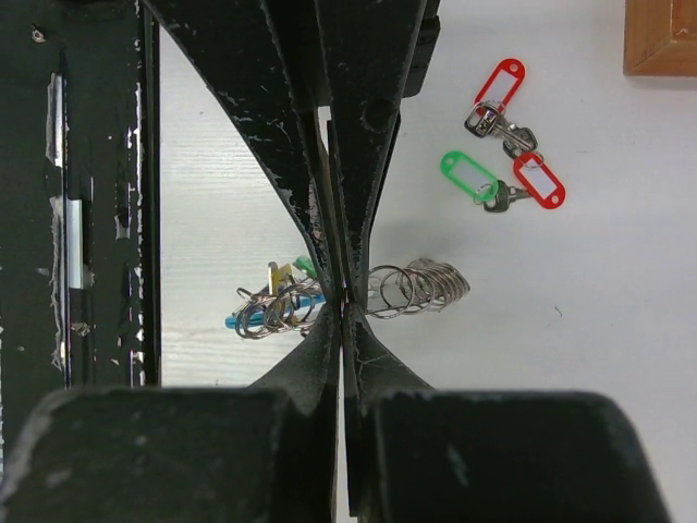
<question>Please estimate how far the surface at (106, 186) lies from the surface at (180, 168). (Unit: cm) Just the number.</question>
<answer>6.0</answer>
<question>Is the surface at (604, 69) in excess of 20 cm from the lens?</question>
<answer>yes</answer>
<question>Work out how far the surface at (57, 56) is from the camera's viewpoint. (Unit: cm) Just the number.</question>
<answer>32.6</answer>
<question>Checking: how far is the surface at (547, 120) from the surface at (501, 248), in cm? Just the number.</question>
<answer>10.4</answer>
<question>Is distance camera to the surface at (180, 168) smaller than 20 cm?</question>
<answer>no</answer>
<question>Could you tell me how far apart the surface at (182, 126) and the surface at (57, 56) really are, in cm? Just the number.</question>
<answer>11.1</answer>
